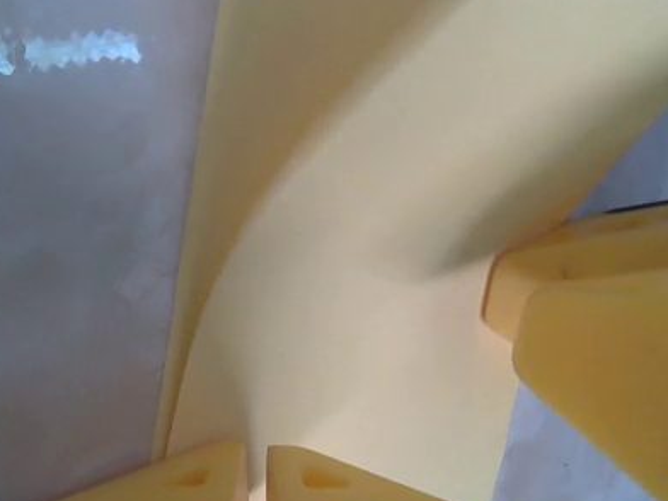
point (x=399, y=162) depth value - 10.2 cm.
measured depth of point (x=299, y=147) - 8.6 cm.
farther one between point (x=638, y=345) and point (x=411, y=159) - Point (x=411, y=159).
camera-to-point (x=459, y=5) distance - 10.3 cm.
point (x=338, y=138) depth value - 9.1 cm.
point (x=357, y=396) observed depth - 11.0 cm.
